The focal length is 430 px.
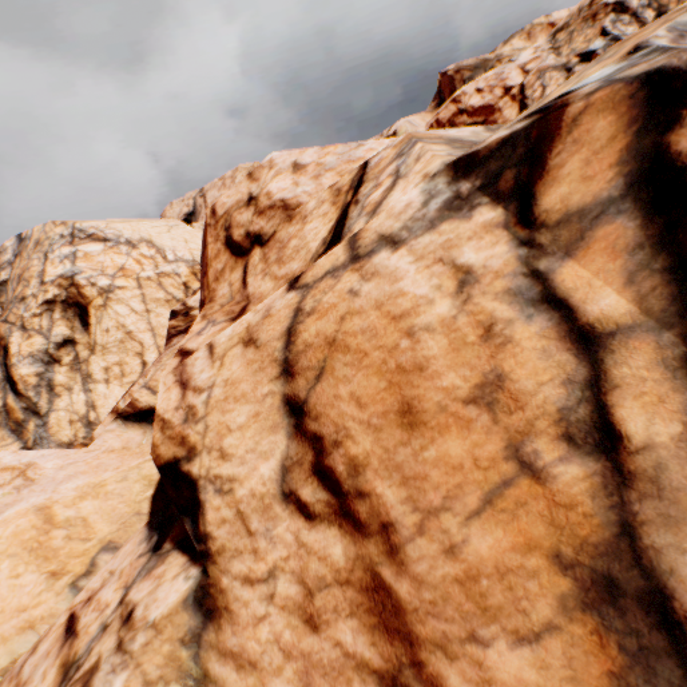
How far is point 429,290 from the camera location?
13.5 ft

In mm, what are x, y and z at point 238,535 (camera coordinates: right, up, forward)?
(-1123, -2042, 4395)

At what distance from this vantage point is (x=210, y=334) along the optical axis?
6.57 metres

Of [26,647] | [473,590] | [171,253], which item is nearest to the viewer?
[473,590]

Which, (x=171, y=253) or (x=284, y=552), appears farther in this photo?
(x=171, y=253)

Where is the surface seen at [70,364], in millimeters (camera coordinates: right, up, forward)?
(-12054, -922, 18110)

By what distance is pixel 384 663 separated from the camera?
3.49m

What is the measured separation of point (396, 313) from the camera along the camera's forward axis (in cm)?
418

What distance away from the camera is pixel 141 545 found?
18.6 ft

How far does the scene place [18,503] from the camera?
739cm

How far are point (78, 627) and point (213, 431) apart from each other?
3013 millimetres

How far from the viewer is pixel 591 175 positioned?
11.8ft

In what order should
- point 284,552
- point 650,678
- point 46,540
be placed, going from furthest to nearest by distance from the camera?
point 46,540
point 284,552
point 650,678

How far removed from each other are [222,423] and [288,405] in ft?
3.05

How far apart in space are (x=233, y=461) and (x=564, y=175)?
13.8ft

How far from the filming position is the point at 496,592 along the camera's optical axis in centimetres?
311

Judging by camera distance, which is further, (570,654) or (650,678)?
(570,654)

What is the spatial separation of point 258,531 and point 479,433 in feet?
8.14

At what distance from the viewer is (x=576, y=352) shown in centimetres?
327

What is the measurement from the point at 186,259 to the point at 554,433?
66.0 ft

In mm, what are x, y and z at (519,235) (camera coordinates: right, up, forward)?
(1523, 932, 3888)

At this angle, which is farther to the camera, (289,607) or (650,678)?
(289,607)

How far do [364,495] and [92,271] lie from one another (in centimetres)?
1975
